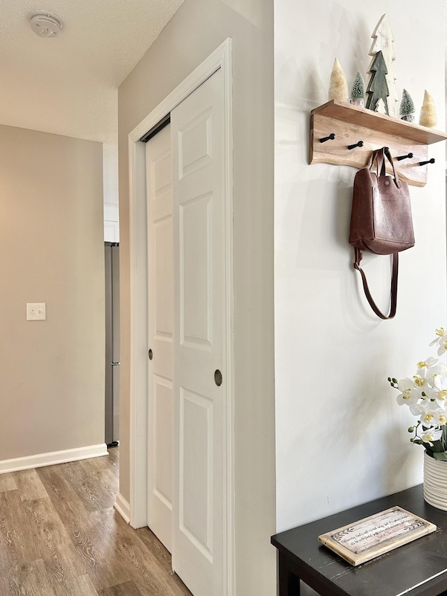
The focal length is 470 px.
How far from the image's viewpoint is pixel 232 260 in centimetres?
162

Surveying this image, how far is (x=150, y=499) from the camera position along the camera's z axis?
8.15 ft

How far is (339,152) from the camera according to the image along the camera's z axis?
5.05ft

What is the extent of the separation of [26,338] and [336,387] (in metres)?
2.60

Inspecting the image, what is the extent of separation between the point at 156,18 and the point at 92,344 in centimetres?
237

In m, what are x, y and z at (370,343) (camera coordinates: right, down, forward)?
(0.51, 0.16, 1.63)

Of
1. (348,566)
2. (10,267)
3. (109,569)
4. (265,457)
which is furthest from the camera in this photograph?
(10,267)

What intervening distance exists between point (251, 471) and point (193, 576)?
72 centimetres

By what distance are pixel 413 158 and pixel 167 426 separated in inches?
62.9

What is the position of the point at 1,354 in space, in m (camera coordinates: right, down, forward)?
(-1.58, 0.40, 3.33)

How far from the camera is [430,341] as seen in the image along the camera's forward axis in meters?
1.80

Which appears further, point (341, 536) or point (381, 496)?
point (381, 496)

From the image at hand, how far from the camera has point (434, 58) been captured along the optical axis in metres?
1.87

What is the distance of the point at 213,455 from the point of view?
1752mm

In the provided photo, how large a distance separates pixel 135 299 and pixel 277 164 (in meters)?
1.36

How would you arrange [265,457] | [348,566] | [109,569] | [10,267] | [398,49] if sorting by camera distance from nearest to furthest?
[348,566] < [265,457] < [398,49] < [109,569] < [10,267]

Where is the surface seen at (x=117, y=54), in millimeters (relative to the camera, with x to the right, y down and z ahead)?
(-544, -1244, 2409)

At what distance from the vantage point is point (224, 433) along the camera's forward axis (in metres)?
1.65

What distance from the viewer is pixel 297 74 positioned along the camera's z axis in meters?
1.46

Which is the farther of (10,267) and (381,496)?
(10,267)

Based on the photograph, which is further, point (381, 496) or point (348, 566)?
point (381, 496)

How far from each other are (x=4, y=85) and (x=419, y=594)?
3.07 meters

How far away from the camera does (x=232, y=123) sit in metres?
1.62
